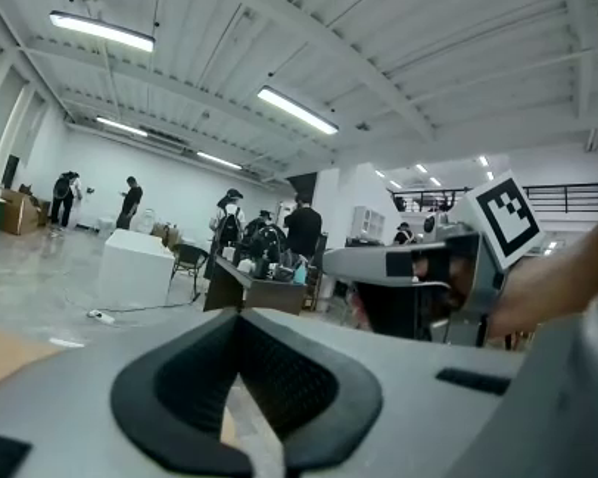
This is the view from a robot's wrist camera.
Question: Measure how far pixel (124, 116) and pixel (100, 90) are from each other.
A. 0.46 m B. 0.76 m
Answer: B

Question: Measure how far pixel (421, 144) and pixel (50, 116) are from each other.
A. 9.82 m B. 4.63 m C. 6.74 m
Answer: C

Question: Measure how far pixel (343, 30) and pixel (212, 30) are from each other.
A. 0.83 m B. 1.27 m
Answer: B

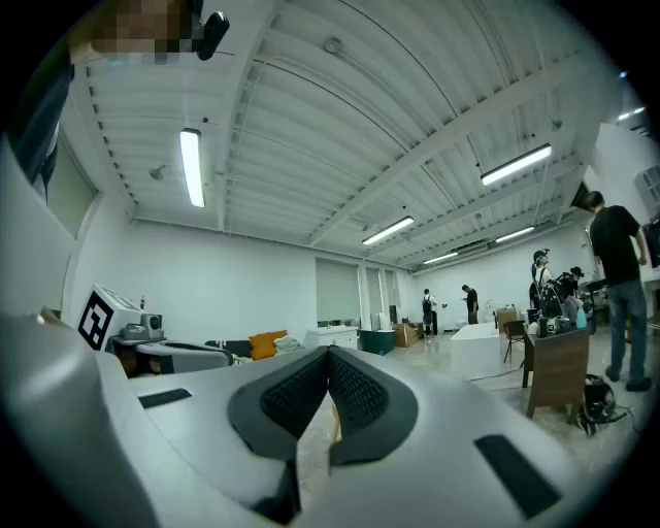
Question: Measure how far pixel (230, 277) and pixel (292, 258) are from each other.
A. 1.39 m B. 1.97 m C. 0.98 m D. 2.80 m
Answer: A

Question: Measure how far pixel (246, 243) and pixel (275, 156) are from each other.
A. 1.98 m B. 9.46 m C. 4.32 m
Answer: A

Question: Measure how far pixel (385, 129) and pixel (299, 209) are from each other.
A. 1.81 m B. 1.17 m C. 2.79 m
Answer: A

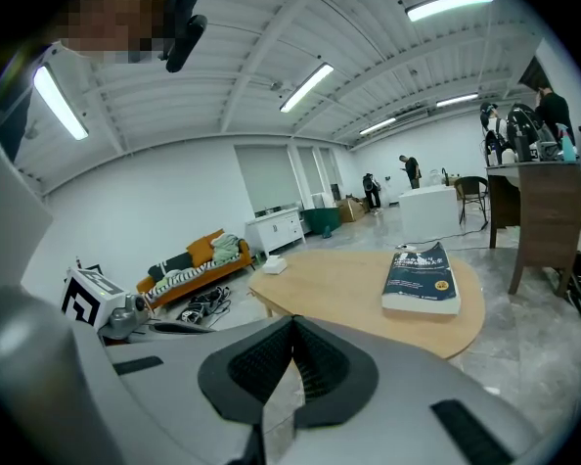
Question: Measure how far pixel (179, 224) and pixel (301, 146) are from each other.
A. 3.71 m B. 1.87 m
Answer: A

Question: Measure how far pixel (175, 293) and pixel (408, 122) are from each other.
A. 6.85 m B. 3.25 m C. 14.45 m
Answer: A

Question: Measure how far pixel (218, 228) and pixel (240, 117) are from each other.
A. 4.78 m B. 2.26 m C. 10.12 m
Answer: B

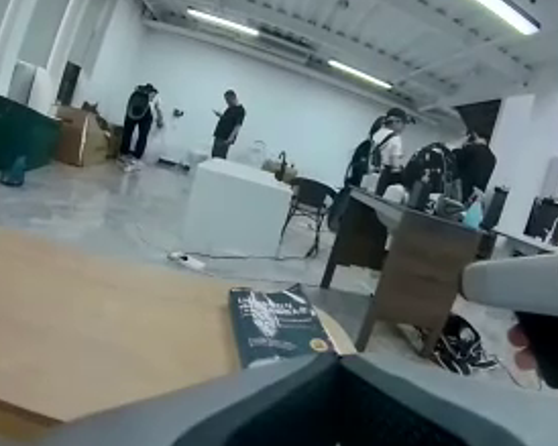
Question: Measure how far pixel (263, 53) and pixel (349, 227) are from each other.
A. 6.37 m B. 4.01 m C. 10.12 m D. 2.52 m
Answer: B

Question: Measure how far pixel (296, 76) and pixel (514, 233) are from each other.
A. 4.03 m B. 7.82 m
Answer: A

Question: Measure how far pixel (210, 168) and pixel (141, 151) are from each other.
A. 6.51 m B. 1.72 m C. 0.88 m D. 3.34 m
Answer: D

